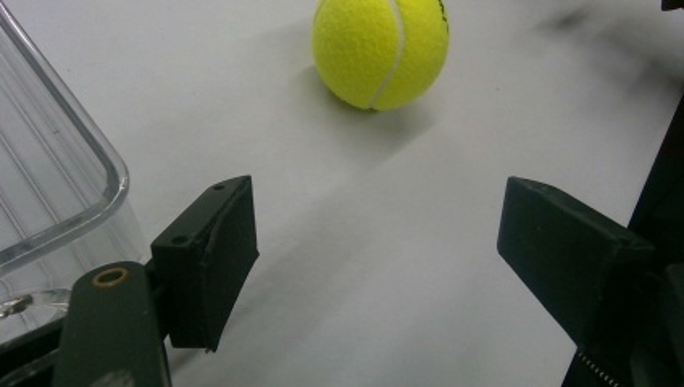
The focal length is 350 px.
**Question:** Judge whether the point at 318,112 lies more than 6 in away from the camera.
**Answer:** yep

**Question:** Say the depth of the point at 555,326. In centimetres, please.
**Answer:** 16.5 cm

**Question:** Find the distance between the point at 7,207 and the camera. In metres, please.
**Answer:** 0.127 m

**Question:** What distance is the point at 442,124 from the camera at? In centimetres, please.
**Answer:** 20.7 cm

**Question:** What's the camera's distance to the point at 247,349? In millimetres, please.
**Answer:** 126 mm

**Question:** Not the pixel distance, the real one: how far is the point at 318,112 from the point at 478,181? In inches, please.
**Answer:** 3.8 in

